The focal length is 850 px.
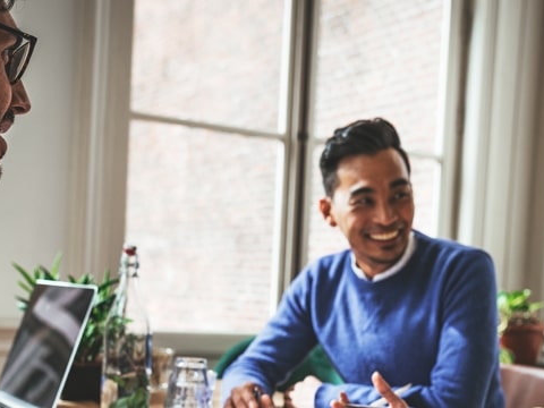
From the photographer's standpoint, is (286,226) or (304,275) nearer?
(304,275)

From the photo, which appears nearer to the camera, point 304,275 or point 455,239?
point 304,275

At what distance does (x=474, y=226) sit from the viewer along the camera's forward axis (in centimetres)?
341

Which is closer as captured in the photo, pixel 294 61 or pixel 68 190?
pixel 68 190

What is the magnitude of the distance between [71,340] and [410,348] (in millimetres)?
764

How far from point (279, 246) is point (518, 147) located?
1.13m

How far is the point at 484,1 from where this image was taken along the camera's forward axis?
3387 millimetres

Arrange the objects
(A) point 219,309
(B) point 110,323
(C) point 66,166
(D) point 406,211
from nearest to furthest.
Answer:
(B) point 110,323, (D) point 406,211, (C) point 66,166, (A) point 219,309

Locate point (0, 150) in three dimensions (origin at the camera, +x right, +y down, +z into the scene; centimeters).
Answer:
(-33, -7, 106)

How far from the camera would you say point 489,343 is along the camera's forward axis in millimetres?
1806

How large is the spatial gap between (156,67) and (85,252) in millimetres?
662

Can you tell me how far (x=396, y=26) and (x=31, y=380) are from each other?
2.23 meters

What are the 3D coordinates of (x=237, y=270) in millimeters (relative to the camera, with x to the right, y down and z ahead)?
(-123, 237, 3052)

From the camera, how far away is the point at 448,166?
136 inches

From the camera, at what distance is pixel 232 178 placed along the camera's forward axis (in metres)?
3.02

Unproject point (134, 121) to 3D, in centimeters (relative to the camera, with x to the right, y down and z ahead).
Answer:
(-44, -26, 277)

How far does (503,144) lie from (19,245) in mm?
1949

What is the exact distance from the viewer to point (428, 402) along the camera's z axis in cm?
172

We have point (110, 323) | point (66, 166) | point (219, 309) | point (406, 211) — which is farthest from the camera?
point (219, 309)

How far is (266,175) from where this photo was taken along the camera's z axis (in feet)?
10.1

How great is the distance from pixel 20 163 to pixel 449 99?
176 cm

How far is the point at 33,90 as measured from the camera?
2484 mm

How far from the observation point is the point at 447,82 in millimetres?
3435
